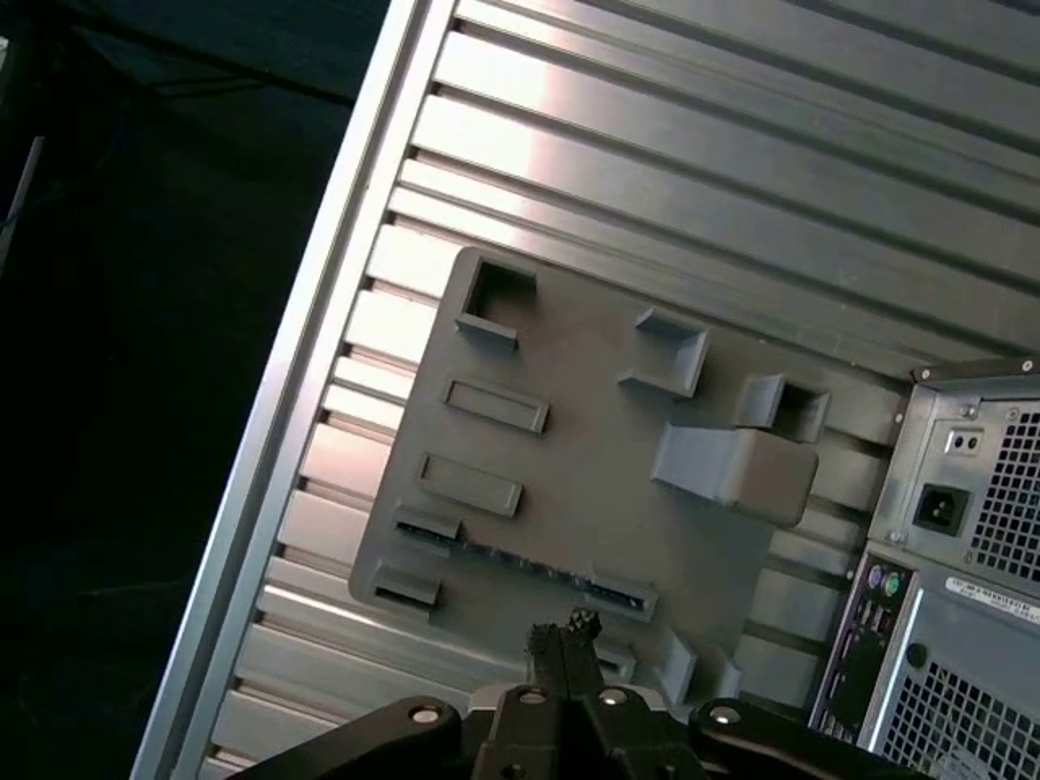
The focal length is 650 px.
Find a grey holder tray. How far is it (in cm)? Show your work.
Position in the image: (522, 511)
Edges: (404, 419), (769, 541)
Span in the image = sqrt((769 - 404)**2 + (541 - 419)**2) = 385 px
Real span ~ 21.5 cm
Distance from the camera = focal length * real span / span in the image = 650 * 21.5 / 385 = 36.3 cm
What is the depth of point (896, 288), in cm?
37.0
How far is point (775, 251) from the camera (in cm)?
36.9
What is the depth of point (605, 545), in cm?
35.6
